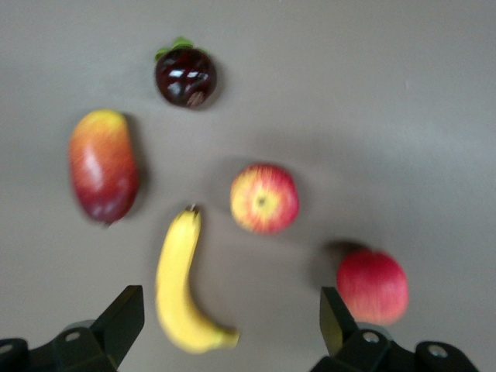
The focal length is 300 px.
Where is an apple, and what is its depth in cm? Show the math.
Position in the image: (264, 194)
Opposite edges: (264, 163), (264, 233)
Apparent size = 233 − 163 = 70 px
Actual size ≈ 7.0 cm
Distance = focal length × actual size / apparent size = 300 × 7.0 / 70 = 30.0 cm
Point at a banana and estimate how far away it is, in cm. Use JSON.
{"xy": [190, 329], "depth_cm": 36.1}
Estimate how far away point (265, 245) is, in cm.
37.1
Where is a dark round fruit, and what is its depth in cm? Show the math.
Position in the image: (184, 70)
Opposite edges: (156, 76), (216, 76)
Apparent size = 216 − 156 = 60 px
Actual size ≈ 5.7 cm
Distance = focal length × actual size / apparent size = 300 × 5.7 / 60 = 28.5 cm
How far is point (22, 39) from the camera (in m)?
0.319
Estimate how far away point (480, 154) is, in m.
0.344
